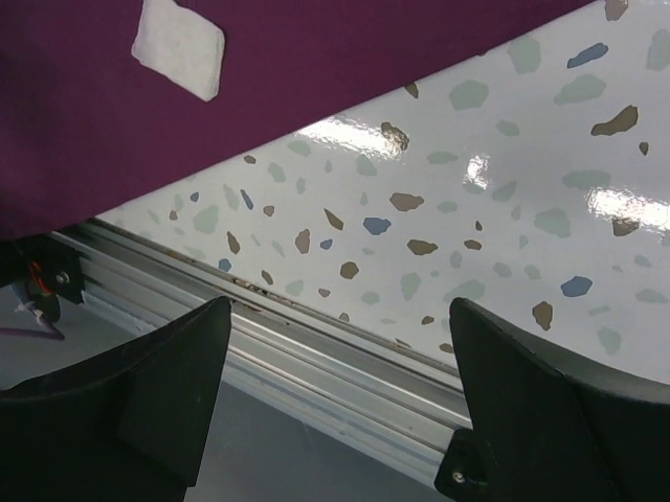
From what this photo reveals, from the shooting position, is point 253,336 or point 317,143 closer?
point 317,143

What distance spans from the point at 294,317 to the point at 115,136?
0.209 m

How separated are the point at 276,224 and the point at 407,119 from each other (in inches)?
4.87

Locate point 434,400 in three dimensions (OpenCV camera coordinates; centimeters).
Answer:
(6.9, 10.7, 30.7)

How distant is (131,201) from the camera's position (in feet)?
1.194

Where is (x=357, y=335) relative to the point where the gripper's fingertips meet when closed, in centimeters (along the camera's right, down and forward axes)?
(1.2, 4.1, 16.5)

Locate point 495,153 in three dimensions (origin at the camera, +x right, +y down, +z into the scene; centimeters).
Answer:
(8.1, -5.6, 21.8)

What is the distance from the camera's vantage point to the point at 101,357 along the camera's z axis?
0.293ft

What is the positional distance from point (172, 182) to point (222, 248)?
0.065 metres

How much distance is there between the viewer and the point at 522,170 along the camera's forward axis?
0.216m

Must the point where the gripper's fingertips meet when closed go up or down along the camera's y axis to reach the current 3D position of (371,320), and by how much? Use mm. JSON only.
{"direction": "down", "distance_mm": 28}

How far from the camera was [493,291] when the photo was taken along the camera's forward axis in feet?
0.825

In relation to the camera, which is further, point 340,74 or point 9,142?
point 9,142

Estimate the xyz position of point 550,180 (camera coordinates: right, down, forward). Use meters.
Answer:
(0.107, -0.040, 0.213)

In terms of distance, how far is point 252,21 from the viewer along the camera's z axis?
0.243 meters

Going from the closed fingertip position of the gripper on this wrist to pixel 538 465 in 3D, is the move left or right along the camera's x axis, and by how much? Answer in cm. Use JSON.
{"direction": "right", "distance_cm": 4.1}

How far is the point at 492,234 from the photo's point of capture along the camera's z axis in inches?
9.35

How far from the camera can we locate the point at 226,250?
338 mm

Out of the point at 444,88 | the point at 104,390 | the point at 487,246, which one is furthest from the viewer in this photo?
the point at 487,246

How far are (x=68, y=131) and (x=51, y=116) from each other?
0.070 feet

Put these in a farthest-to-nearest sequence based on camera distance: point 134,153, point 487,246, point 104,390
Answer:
point 134,153 > point 487,246 > point 104,390

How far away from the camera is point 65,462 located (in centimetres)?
6.2

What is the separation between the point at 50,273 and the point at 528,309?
49.2 centimetres

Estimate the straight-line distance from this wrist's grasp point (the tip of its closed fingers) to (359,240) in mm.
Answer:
132

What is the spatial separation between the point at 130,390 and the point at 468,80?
20.4 cm

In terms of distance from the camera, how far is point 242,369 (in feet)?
1.281
